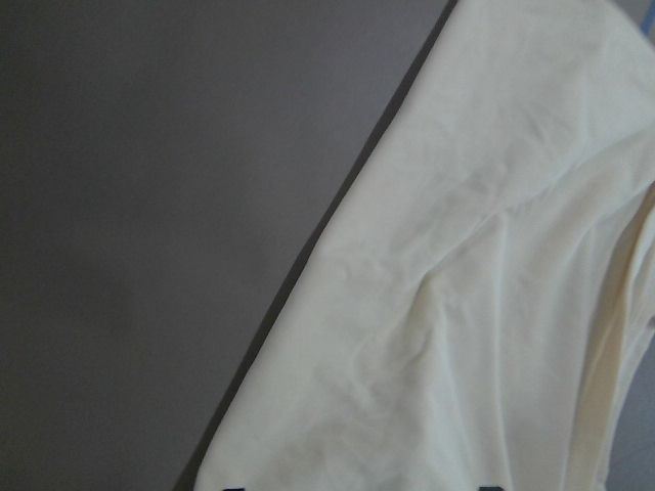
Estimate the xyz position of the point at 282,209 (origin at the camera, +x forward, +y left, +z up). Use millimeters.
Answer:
(193, 18, 16)

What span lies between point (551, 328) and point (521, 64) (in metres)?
0.146

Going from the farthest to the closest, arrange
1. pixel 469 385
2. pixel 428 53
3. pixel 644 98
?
pixel 644 98
pixel 469 385
pixel 428 53

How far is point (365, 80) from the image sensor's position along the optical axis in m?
0.203

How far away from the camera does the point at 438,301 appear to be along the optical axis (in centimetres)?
23.1

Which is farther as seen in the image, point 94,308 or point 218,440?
point 218,440

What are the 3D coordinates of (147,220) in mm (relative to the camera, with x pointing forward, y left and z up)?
(172, 65, 10)

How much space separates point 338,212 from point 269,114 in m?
0.050

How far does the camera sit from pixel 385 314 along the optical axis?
22.2 cm

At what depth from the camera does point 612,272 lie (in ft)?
0.934

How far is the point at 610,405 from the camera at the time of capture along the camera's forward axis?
29.2cm

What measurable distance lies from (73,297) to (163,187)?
0.160ft

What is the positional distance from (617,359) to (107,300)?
28.3cm

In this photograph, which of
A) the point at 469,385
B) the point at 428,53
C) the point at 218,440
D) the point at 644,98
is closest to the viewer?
the point at 218,440

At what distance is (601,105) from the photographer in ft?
0.879

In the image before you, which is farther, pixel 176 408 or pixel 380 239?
pixel 380 239

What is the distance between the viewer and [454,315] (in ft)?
0.774

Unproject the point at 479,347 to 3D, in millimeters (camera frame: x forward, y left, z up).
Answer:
(247, -79, -51)

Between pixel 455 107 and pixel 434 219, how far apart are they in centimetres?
5.5

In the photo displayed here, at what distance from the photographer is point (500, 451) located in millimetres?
264

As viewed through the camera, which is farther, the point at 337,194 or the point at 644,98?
the point at 644,98

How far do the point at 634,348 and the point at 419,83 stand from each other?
219mm

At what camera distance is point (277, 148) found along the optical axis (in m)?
0.190
